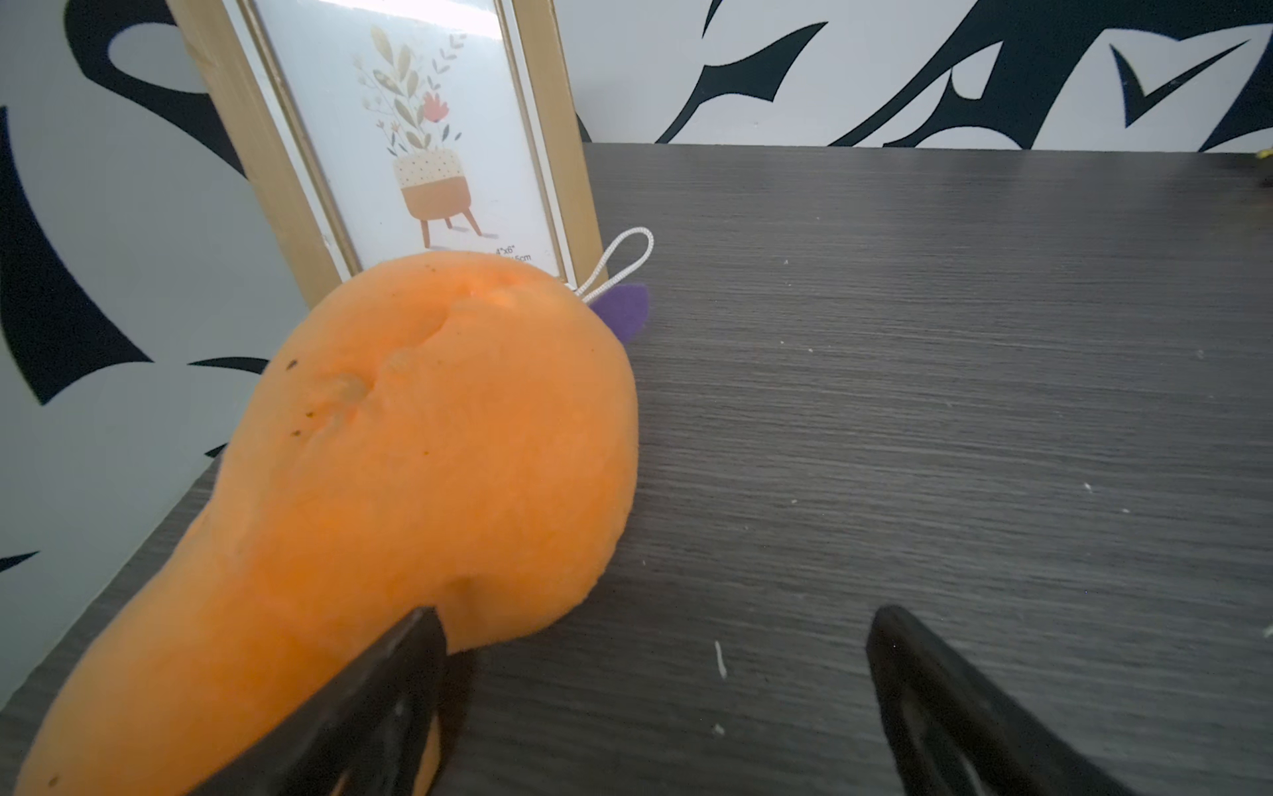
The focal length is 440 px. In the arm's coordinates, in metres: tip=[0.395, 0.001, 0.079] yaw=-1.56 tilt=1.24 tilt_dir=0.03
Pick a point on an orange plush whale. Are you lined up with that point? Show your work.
Orange plush whale: at (431, 465)
Where the gripper would land, going straight down: (657, 704)
Error right in the picture ≈ -0.050 m
Error up in the picture ≈ 0.030 m
Picture right, in the arm's axes = (cos(yaw), sin(yaw)) = (cos(-1.56), sin(-1.56)) = (0.011, -1.000)
Picture up, in the arm's axes = (-sin(yaw), cos(yaw)) = (1.000, 0.011)
Move = error right × picture right + error up × picture up = -0.050 × (0.011, -1.000) + 0.030 × (1.000, 0.011) = (0.029, 0.050) m
New position = tip + move = (0.395, 0.001) + (0.029, 0.050) = (0.424, 0.051) m
Length of the move = √(0.029² + 0.050²) = 0.058 m
Lined up (within 0.02 m)? 0.058 ≥ 0.02, so no
